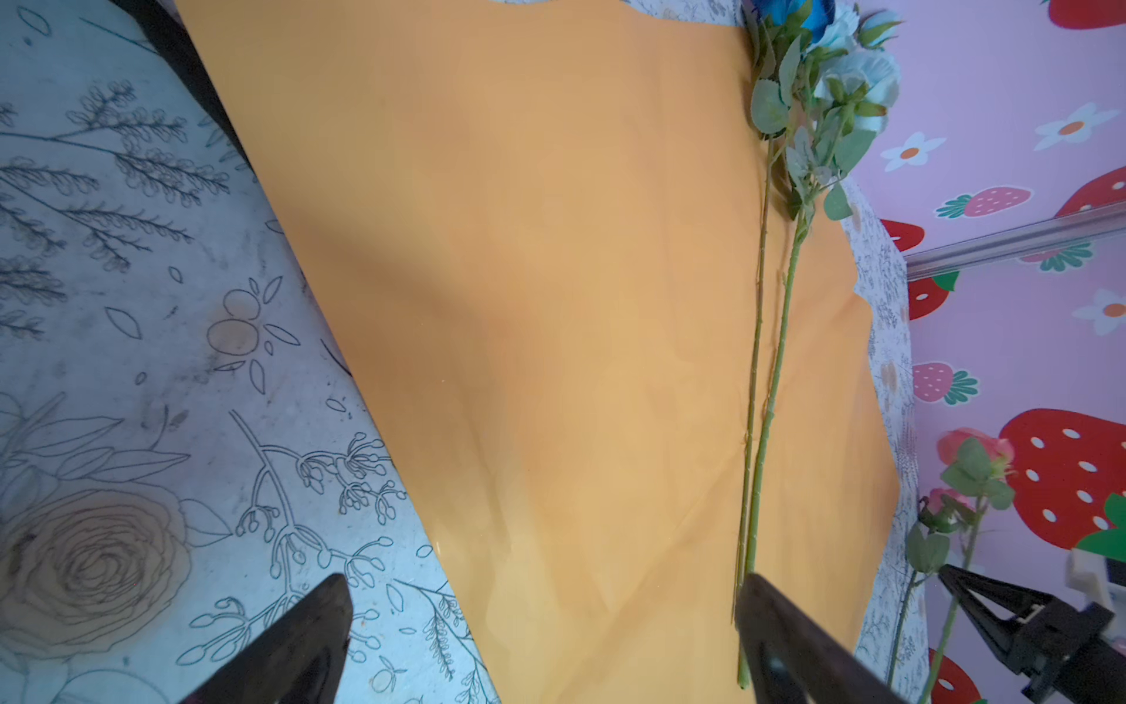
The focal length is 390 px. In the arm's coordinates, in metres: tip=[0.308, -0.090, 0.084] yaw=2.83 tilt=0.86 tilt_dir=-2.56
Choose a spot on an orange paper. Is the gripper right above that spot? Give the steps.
Orange paper: pixel (549, 305)
Going straight down, the gripper lands at: (432, 538)
Gap right in the image ≈ 0.053 m
Gap up in the image ≈ 0.096 m
Image right, in the arm's axes = (cos(yaw), sin(yaw)) = (cos(2.83), sin(2.83)) = (-0.952, 0.307)
Image up, in the arm's axes = (-sin(yaw), cos(yaw)) = (-0.307, -0.952)
Move = gap right × image right + gap up × image up = 0.053 × (-0.952, 0.307) + 0.096 × (-0.307, -0.952) = (-0.080, -0.075) m
New position = tip + move = (0.308, -0.090) + (-0.080, -0.075) = (0.228, -0.165) m
Length of the move = √((-0.080)² + (-0.075)²) = 0.110 m
Lined up (within 0.02 m)? 0.110 ≥ 0.02, so no
